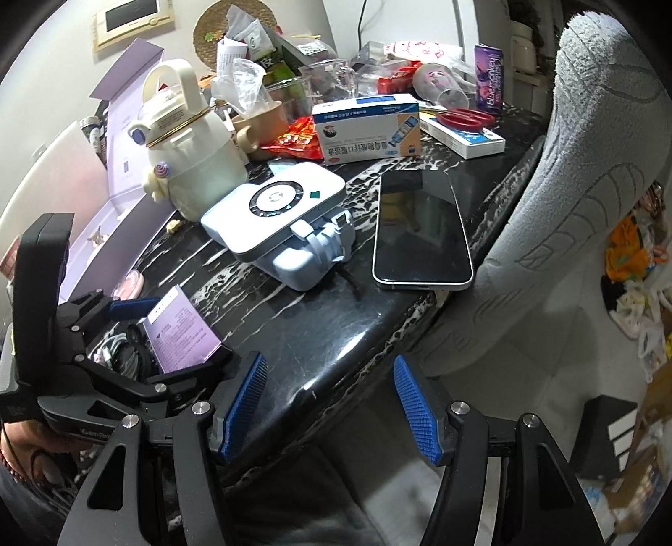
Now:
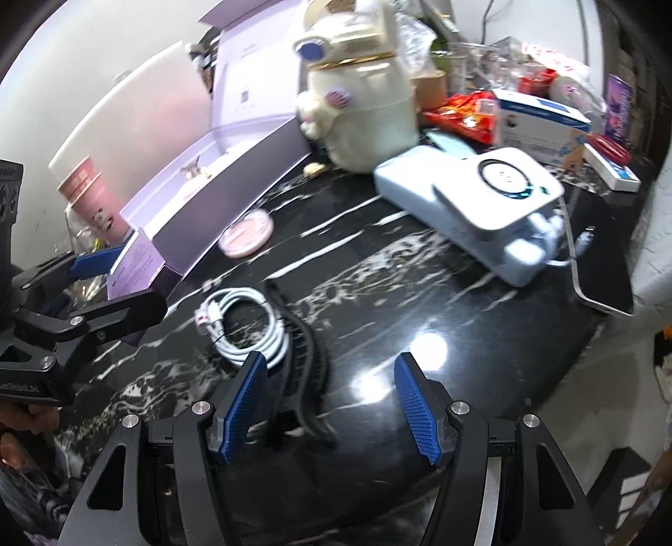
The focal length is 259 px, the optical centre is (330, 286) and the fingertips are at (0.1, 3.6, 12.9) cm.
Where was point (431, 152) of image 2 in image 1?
[245, 188]
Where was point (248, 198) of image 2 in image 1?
[131, 259]
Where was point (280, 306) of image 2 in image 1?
[137, 343]
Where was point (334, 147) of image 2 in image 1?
[177, 205]
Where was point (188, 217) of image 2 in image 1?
[89, 282]
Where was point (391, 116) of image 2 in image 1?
[213, 167]
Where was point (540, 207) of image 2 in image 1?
[301, 214]
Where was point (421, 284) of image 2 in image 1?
[225, 307]
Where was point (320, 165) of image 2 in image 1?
[176, 221]
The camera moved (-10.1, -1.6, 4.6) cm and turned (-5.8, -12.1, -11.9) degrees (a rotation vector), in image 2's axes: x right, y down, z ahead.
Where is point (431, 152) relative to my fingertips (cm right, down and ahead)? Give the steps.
Same point in image 1: (245, 188)
Lens distortion: too large to triangulate
Estimated depth ~ 19.7 cm
Right of the camera ~ 9.0 cm
Down from the camera ~ -12.1 cm
Offset = (right, down, depth) - fingertips = (9.0, -12.1, 19.7) - (0.1, 3.6, 12.9) = (8.9, -15.7, 6.8) cm
Would the fingertips close on that exact spot? no
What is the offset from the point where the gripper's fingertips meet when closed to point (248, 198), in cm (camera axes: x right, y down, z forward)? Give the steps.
Same point in image 1: (131, 259)
Lens distortion: too large to triangulate
Estimated depth ~ 26.5 cm
Right of the camera ~ -9.2 cm
Down from the camera ~ -9.8 cm
Offset = (right, down, depth) - fingertips = (-9.2, -9.8, 26.5) - (0.1, 3.6, 12.9) = (-9.3, -13.4, 13.6) cm
Would the fingertips close on that exact spot? no
